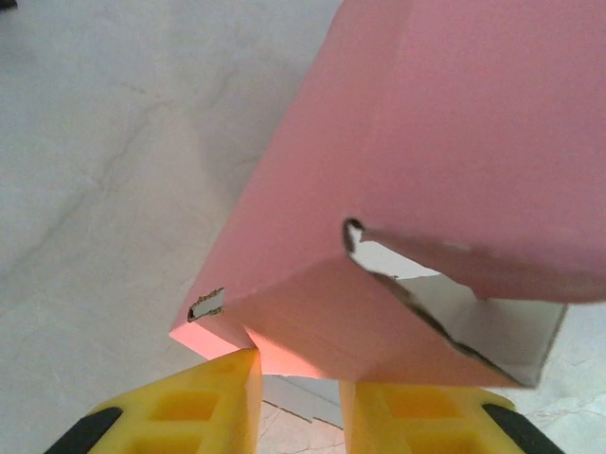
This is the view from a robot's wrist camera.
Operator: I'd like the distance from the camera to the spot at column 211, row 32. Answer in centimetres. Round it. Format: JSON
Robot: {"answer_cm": 26}
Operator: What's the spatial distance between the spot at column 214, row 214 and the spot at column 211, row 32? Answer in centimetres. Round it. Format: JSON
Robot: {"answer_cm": 14}
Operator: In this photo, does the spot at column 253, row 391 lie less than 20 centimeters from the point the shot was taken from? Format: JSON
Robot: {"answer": true}
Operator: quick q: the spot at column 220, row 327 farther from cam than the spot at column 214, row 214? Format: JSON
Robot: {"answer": false}
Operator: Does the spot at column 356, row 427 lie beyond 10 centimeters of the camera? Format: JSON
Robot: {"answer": false}
